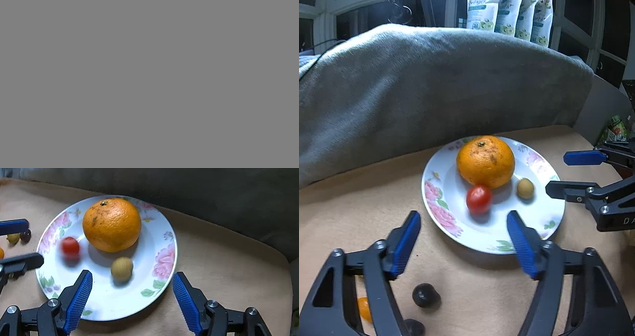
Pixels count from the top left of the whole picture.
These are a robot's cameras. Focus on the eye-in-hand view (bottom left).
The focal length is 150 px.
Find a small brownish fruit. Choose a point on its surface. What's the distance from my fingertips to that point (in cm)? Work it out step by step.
Where the fingertips would meet: at (132, 276), depth ≈ 12.9 cm
Small brownish fruit: at (122, 269), depth ≈ 15.9 cm
Forward = object depth − fingertip depth = 15.9 − 12.9 = 3.0 cm
Right of the fingertips ≈ -1.1 cm
Down from the fingertips ≈ 0.0 cm
Straight-line distance = √(forward² + right² + down²) = √(3.0² + (-1.1)² + 0.0²) = 3.2 cm
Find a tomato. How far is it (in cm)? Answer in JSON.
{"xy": [70, 247], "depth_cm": 17.0}
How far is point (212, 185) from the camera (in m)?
0.161
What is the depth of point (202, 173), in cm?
15.6
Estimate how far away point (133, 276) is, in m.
0.168
